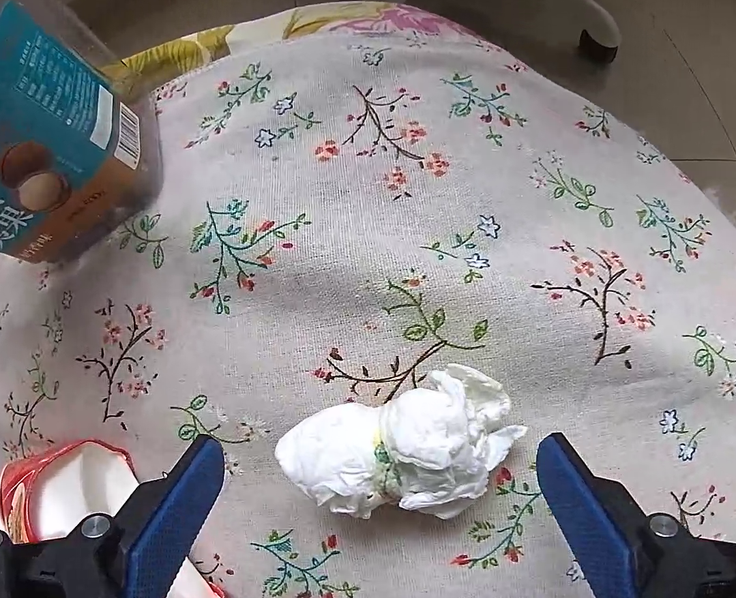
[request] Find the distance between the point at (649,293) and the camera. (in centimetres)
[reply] Approximately 13.6 centimetres.
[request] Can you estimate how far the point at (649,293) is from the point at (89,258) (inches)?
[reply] Approximately 9.8 inches.
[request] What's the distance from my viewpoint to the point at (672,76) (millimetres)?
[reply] Approximately 428 millimetres.
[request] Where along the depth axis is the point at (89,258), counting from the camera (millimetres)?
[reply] Approximately 173 millimetres.
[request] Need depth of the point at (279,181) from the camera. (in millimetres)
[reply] Approximately 159 millimetres.
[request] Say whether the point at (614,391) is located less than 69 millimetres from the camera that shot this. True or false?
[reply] False.
